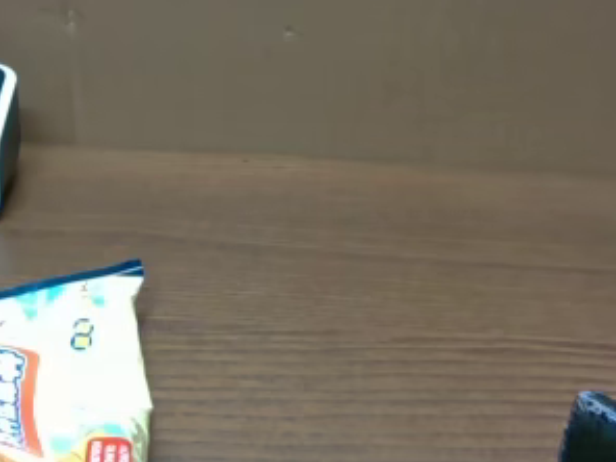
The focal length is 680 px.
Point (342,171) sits 62.3 cm from the camera.
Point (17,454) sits 25.6 cm from the camera.
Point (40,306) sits 35.0 cm from the camera.
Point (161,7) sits 57.1 cm from the camera.
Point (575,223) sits 57.3 cm from the camera.
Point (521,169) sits 66.4 cm from the camera.
